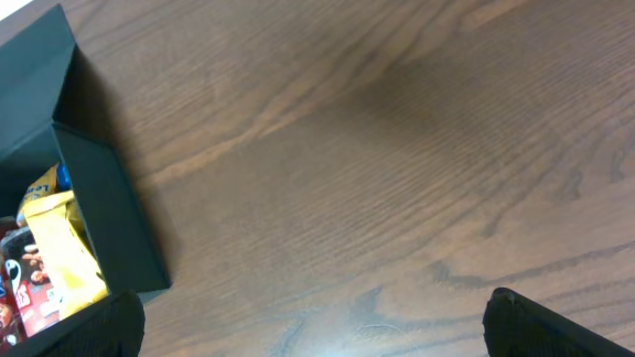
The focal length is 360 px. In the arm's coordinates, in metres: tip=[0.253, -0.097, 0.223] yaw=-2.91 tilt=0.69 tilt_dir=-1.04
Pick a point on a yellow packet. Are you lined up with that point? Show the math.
Yellow packet: pixel (43, 186)
Spot straight below the gripper: (371, 282)
Offset right in the image ≈ -0.327 m
Offset up in the image ≈ 0.091 m
Image right, in the arm's axes = (cos(yaw), sin(yaw)) = (cos(-2.91), sin(-2.91)) = (-0.973, -0.230)
Image up, in the arm's axes = (-sin(yaw), cos(yaw)) = (0.230, -0.973)
Move = offset right · image right + offset up · image up = -0.327 · (-0.973, -0.230) + 0.091 · (0.230, -0.973) = (0.339, -0.013) m
Target = tip + move = (0.253, -0.097) + (0.339, -0.013) = (0.592, -0.110) m
Distance to move = √(0.339² + (-0.013)²) = 0.339 m
Lined up (within 0.02 m)? 0.339 ≥ 0.02, so no
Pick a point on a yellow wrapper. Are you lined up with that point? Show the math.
Yellow wrapper: pixel (51, 213)
Spot straight below the gripper: (371, 282)
Offset right in the image ≈ -0.279 m
Offset up in the image ≈ 0.059 m
Image right, in the arm's axes = (cos(yaw), sin(yaw)) = (cos(-2.91), sin(-2.91)) = (-0.973, -0.230)
Image up, in the arm's axes = (-sin(yaw), cos(yaw)) = (0.230, -0.973)
Move = offset right · image right + offset up · image up = -0.279 · (-0.973, -0.230) + 0.059 · (0.230, -0.973) = (0.285, 0.007) m
Target = tip + move = (0.253, -0.097) + (0.285, 0.007) = (0.538, -0.090) m
Distance to move = √(0.285² + 0.007²) = 0.285 m
Lined up (within 0.02 m)? 0.285 ≥ 0.02, so no
